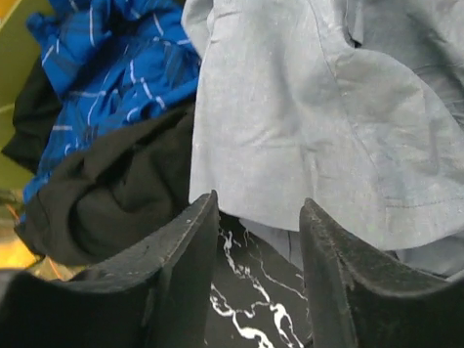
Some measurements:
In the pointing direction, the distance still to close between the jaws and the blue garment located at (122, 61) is 11.4 in.
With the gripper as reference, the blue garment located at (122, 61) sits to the left.
